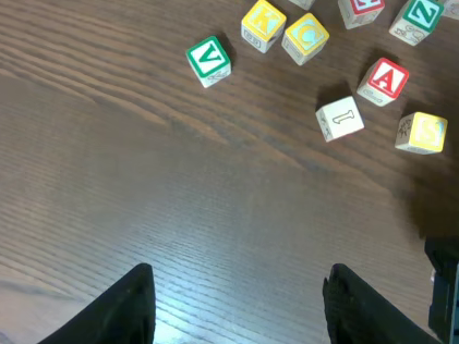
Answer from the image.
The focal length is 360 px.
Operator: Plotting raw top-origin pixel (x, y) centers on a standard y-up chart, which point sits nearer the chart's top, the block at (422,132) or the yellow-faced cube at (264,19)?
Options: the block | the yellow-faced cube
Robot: the block
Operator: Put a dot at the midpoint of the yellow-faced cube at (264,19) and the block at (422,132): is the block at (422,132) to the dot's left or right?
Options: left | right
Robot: right
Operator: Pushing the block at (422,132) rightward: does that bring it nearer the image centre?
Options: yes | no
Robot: no
